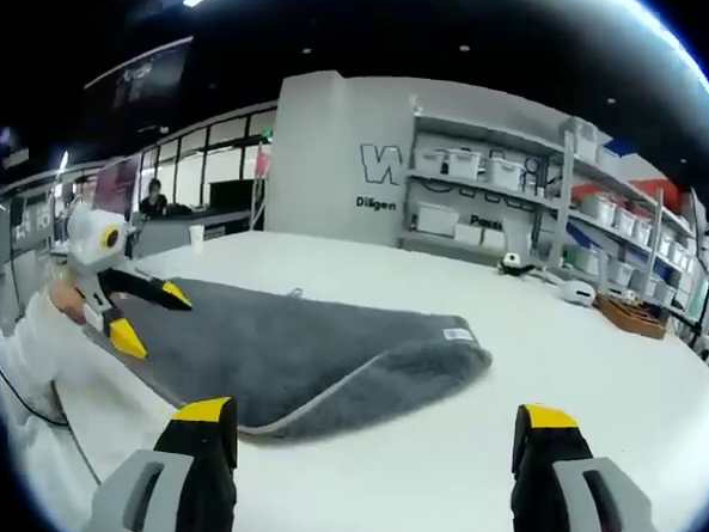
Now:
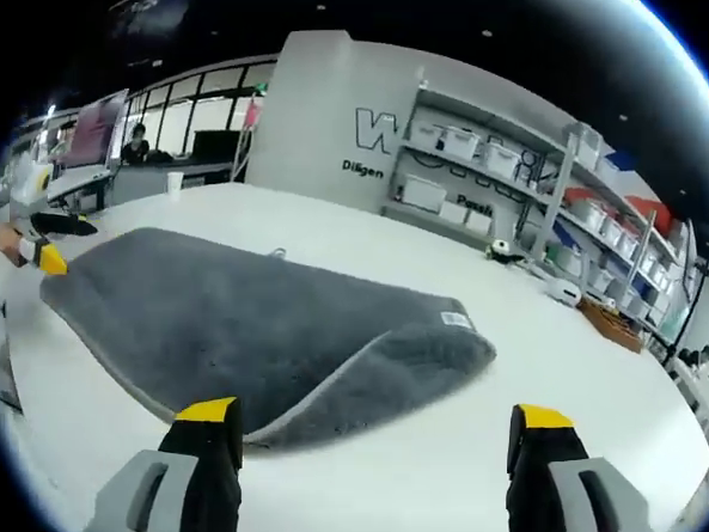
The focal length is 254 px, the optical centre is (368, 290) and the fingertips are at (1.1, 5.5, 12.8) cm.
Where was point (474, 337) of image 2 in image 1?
[467, 347]
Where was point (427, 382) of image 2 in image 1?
[423, 386]
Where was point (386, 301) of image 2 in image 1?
[393, 324]
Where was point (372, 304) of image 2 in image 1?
[380, 327]
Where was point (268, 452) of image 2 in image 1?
[282, 442]
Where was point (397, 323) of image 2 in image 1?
[398, 341]
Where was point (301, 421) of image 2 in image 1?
[309, 418]
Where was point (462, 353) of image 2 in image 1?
[456, 361]
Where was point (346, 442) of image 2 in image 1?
[351, 436]
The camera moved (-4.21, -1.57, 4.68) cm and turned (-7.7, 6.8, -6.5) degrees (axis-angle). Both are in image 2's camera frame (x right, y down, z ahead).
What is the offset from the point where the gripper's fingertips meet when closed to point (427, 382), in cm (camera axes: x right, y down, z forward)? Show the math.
Same point in image 1: (423, 386)
Lens distortion: small
With the camera's turn undone = (423, 386) rotated by (7.7, -6.8, 6.5) degrees = (382, 351)
Parallax in x = 382 − 427 = -45 px
Pixels from centre = 382 − 368 = 14 px
Depth = (focal length × move right − pixels from centre × move ahead) ÷ parallax = (254 × (-4.21) − 14 × 4.68) ÷ (-45) = (-1069.34 − 65.52) ÷ (-45) = -1134.86 ÷ (-45) = 25.2 cm
Right of the camera ≈ 6.3 cm
Down from the camera ≈ 9.7 cm
Offset = (right, down, depth) − fingertips = (6.3, 9.7, 25.2) − (1.1, 5.5, 12.8) = (5.2, 4.2, 12.4) cm
Between the fingers? no
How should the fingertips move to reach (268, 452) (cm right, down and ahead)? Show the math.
Same point in image 1: (282, 442)
Lens distortion: noticeable, but triangulation still works here
With the camera's turn undone = (282, 442) rotated by (7.7, -6.8, 6.5) degrees = (239, 393)
Parallax in y = 393 − 452 = -59 px
Pixels from centre = 393 − 290 = 103 px
Depth = (focal length × move down − pixels from centre × move ahead) ÷ parallax = (254 × (-1.57) − 103 × 4.68) ÷ (-59) = (-398.78 − 482.04) ÷ (-59) = -880.82 ÷ (-59) = 14.9 cm
Right of the camera ≈ -7.4 cm
Down from the camera ≈ 12.0 cm
Offset = (right, down, depth) − fingertips = (-7.4, 12.0, 14.9) − (1.1, 5.5, 12.8) = (-8.5, 6.5, 2.1) cm
Between the fingers? no
